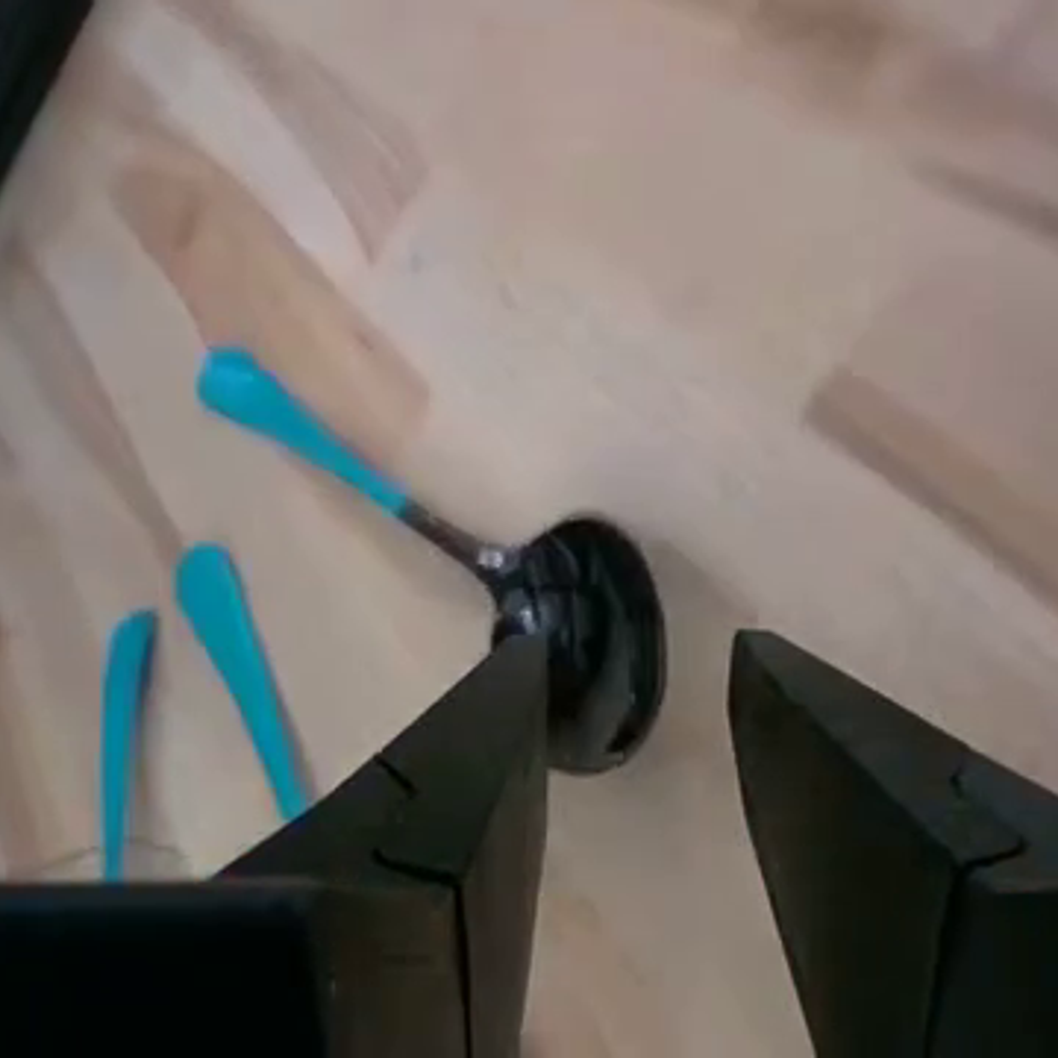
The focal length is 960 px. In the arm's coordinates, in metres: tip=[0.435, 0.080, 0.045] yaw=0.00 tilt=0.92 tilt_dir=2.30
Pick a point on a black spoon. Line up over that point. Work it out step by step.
Black spoon: at (565, 583)
Spot straight below the gripper: (860, 723)
Gap right in the picture ≈ -0.040 m
Gap up in the picture ≈ 0.024 m
Picture right, in the arm's axes = (cos(yaw), sin(yaw)) = (cos(0.00), sin(0.00)) = (1.000, 0.000)
Picture up, in the arm's axes = (-sin(yaw), cos(yaw)) = (0.000, 1.000)
Move = gap right × picture right + gap up × picture up = -0.040 × (1.000, 0.000) + 0.024 × (0.000, 1.000) = (-0.040, 0.024) m
Goal = tip + move = (0.435, 0.080) + (-0.040, 0.024) = (0.395, 0.104) m
Length of the move = √((-0.040)² + 0.024²) = 0.047 m
Lined up to begin with (within 0.02 m)? 0.047 ≥ 0.02, so no
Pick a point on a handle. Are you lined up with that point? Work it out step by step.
Handle: at (239, 392)
Spot straight below the gripper: (860, 723)
Gap right in the picture ≈ -0.171 m
Gap up in the picture ≈ 0.101 m
Picture right, in the arm's axes = (cos(yaw), sin(yaw)) = (cos(0.00), sin(0.00)) = (1.000, 0.000)
Picture up, in the arm's axes = (-sin(yaw), cos(yaw)) = (0.000, 1.000)
Move = gap right × picture right + gap up × picture up = -0.171 × (1.000, 0.000) + 0.101 × (0.000, 1.000) = (-0.171, 0.101) m
Goal = tip + move = (0.435, 0.080) + (-0.171, 0.101) = (0.264, 0.181) m
Length of the move = √((-0.171)² + 0.101²) = 0.199 m
Lined up (within 0.02 m)? 0.199 ≥ 0.02, so no
